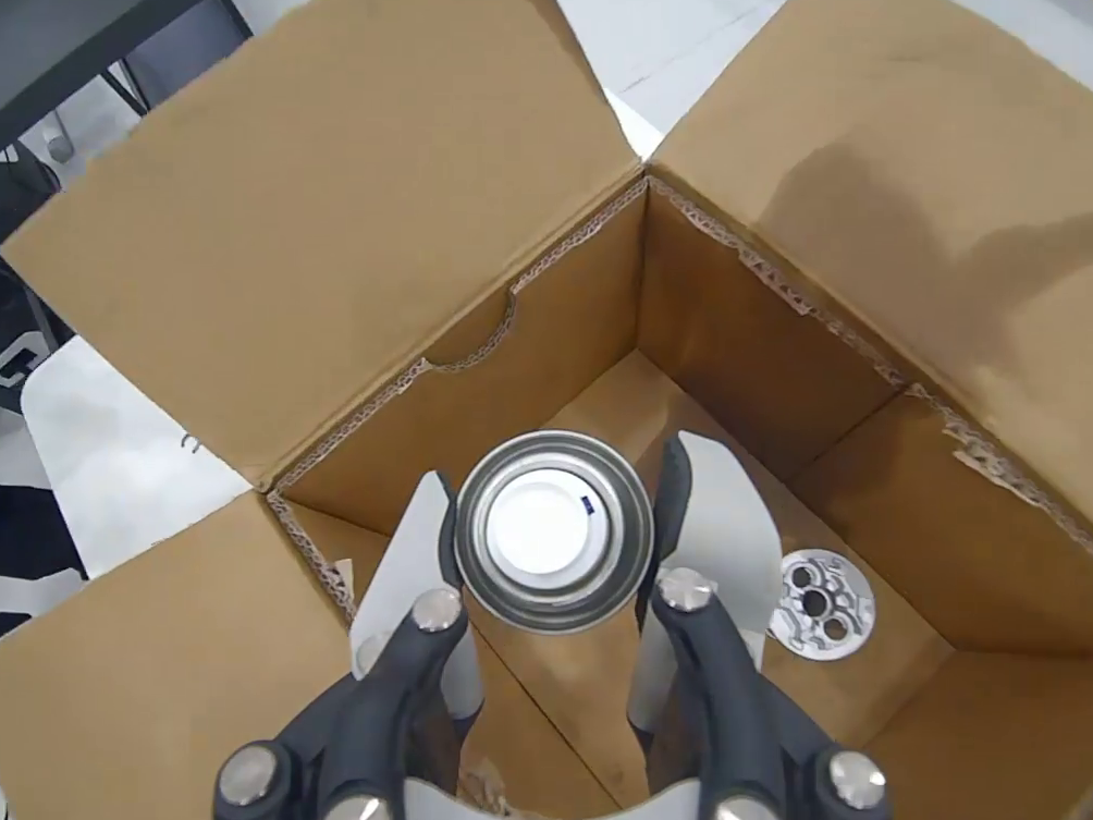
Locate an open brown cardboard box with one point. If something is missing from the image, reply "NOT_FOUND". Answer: (329, 204)
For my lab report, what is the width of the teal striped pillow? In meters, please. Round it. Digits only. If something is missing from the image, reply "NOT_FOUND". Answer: NOT_FOUND
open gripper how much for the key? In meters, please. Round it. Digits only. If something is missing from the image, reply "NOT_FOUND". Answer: NOT_FOUND
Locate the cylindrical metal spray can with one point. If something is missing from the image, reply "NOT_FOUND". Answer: (553, 531)
